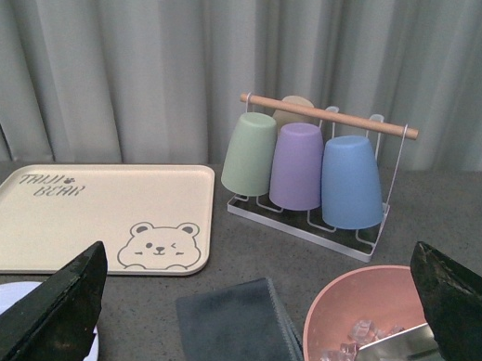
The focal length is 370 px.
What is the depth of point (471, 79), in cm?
65.3
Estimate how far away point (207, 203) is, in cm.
62.1
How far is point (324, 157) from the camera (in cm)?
47.6
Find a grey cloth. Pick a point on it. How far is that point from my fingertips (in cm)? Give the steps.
Where the fingertips would meet: pixel (250, 250), depth ≈ 10.0 cm
Grey cloth: pixel (241, 339), depth ≈ 39.4 cm
Forward = object depth - fingertip depth = 39.4 - 10.0 = 29.4 cm
Right of the fingertips ≈ 1.3 cm
Down from the fingertips ≈ 16.1 cm
Total distance = sqrt(forward^2 + right^2 + down^2) = sqrt(29.4^2 + 1.3^2 + 16.1^2) = 33.5 cm
